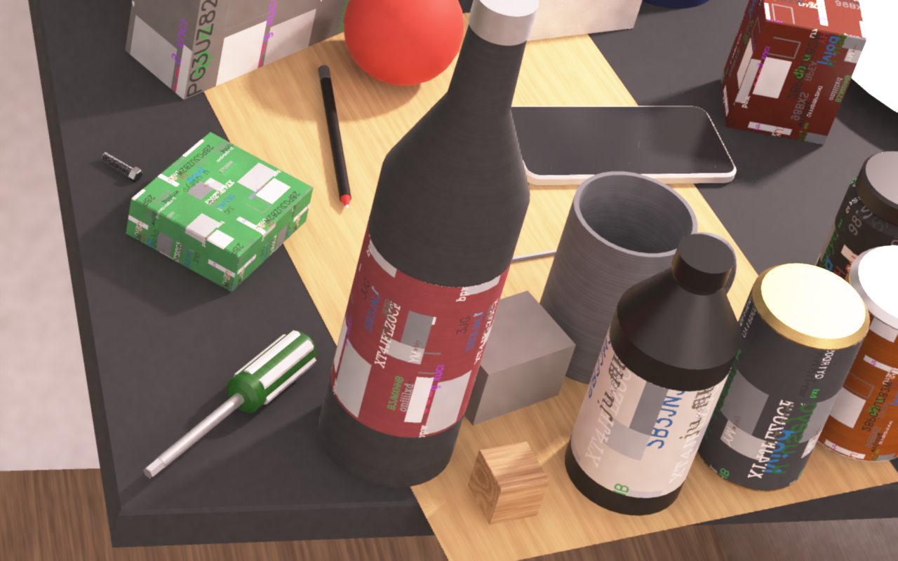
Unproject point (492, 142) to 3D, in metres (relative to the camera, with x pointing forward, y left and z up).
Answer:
(1.096, -0.021, 0.067)

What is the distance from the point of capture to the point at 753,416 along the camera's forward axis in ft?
4.093

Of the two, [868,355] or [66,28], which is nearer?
[868,355]

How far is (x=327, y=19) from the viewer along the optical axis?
59.06 inches

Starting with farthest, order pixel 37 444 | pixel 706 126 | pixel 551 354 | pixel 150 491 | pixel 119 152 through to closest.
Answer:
pixel 37 444, pixel 706 126, pixel 119 152, pixel 551 354, pixel 150 491

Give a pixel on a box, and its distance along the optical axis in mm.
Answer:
(792, 66), 1501 mm

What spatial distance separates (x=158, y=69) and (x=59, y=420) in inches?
36.27

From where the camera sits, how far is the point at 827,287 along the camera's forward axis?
1239mm

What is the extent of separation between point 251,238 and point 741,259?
32.4cm

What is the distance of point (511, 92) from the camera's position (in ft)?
3.565

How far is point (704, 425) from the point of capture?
1223mm

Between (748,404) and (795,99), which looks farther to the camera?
(795,99)

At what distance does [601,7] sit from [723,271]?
449 millimetres

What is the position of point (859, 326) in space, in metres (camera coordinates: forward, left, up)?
(1.220, -0.220, -0.025)

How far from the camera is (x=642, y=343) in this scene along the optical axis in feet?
3.871

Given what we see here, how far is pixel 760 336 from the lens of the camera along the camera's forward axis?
1.221 m

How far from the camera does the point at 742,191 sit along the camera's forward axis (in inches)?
58.60

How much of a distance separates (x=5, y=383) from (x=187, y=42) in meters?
0.912
